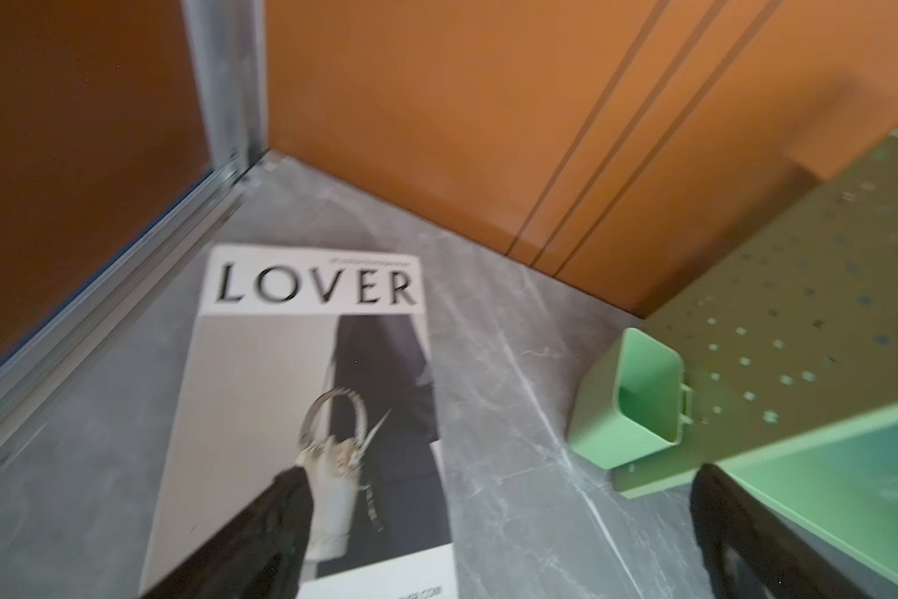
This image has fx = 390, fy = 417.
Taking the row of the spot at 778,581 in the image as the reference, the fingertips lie above it.
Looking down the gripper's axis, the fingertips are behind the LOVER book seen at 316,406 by 0.154 m.
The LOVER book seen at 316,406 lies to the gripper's left.
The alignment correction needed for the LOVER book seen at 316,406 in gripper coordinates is 0.135 m left and 0.127 m down.
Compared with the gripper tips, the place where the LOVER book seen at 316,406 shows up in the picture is higher.
